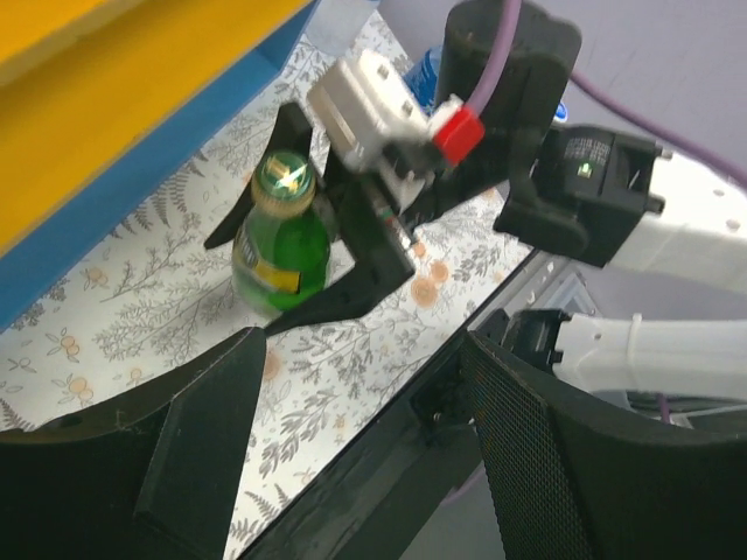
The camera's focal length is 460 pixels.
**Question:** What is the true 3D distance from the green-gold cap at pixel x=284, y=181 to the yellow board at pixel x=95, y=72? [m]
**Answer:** I'd say 0.193 metres.

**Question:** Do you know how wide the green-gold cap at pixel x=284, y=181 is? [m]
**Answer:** About 0.027 metres.

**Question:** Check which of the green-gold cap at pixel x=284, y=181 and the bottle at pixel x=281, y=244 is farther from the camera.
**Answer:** The bottle sits farther back.

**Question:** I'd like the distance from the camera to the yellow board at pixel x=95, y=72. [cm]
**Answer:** Roughly 29.5 centimetres.

